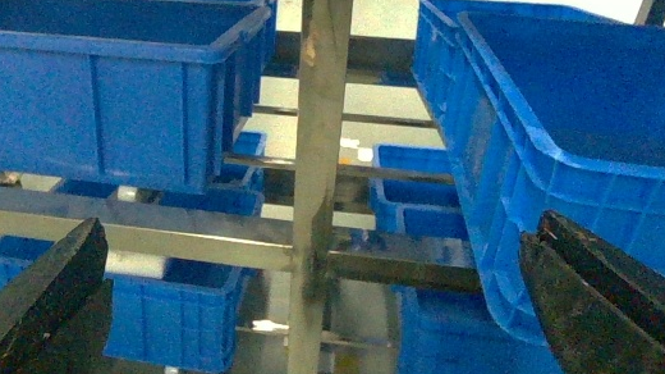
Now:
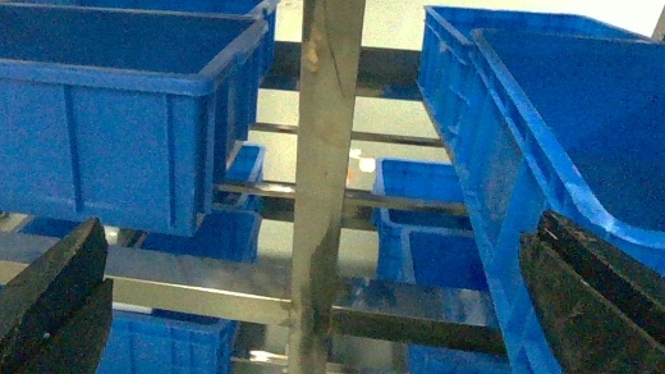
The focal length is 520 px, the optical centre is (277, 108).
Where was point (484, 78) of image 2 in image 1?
[467, 55]
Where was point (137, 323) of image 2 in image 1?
[149, 287]
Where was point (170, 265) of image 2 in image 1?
[184, 219]
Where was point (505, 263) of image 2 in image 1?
[482, 209]
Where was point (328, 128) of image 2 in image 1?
[325, 85]
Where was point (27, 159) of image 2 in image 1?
[54, 125]
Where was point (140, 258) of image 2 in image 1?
[156, 212]
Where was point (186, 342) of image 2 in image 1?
[194, 304]
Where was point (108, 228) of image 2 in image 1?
[126, 189]
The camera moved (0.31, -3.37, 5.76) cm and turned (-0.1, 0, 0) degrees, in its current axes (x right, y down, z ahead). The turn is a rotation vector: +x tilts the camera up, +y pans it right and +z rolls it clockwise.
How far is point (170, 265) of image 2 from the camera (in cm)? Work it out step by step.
Match in image 1: (184, 219)
Lens distortion: small
With the camera's turn undone = (184, 219) rotated by (0.1, 0, 0) degrees = (184, 218)
Disparity in y = 218 - 265 = -47 px
Pixels from centre = 218 - 108 = 110 px
Depth = (focal length × move down - pixels from centre × move ahead) / disparity = (520 × (-3.37) - 110 × 5.76) / (-47) = (-1752.4 - 633.6) / (-47) = -2386 / (-47) = 50.8 cm
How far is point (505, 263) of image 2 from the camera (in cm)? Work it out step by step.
Match in image 1: (482, 209)
Lens distortion: small
With the camera's turn undone = (482, 209) rotated by (0.1, 0, 0) degrees = (482, 208)
Disparity in y = 208 - 263 = -55 px
Pixels from centre = 208 - 108 = 100 px
Depth = (focal length × move down - pixels from centre × move ahead) / disparity = (520 × (-3.37) - 100 × 5.76) / (-55) = (-1752.4 - 576) / (-55) = -2328.4 / (-55) = 42.3 cm
